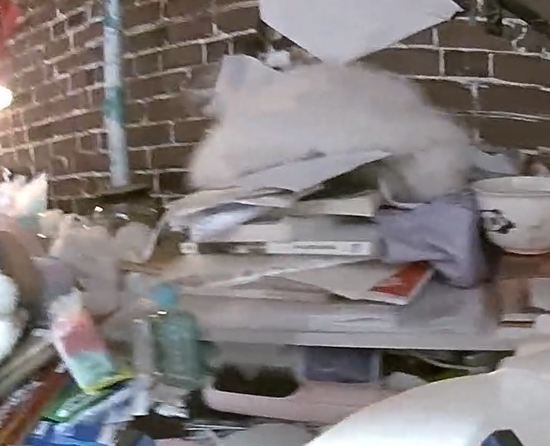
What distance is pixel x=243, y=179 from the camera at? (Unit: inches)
The depth is 22.5 inches.
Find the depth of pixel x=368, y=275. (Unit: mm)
It's 450 millimeters away.
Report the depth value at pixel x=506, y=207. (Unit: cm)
About 38.4 centimeters.
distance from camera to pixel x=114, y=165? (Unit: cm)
Close to 85.9 centimeters.
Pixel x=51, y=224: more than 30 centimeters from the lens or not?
Yes
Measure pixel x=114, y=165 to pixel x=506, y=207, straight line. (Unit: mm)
About 704 millimeters.
